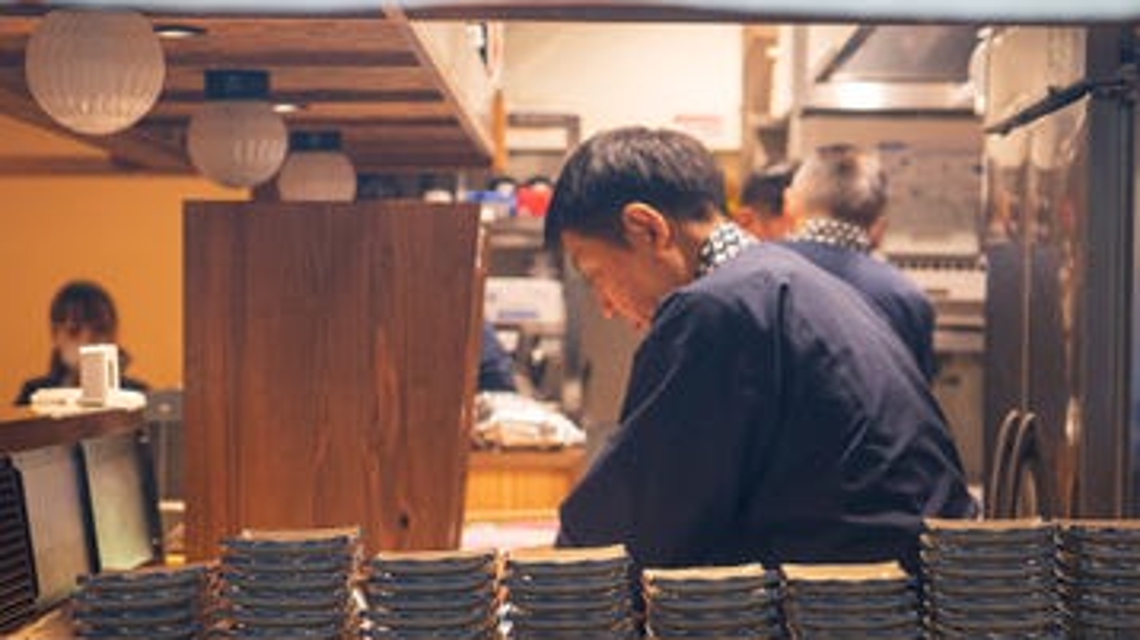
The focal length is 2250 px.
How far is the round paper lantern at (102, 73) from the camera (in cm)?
371.5
